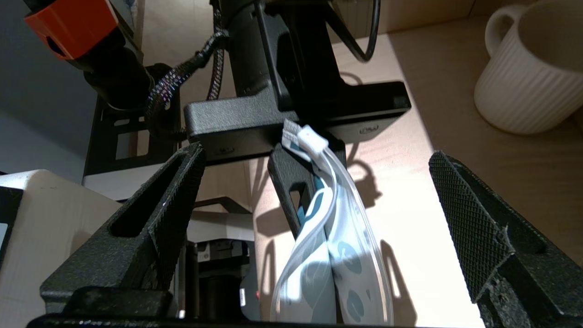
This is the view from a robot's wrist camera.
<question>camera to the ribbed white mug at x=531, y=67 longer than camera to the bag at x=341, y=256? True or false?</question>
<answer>True</answer>
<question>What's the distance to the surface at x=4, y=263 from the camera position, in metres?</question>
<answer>0.188</answer>
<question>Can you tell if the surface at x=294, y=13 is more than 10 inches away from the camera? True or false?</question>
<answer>False</answer>
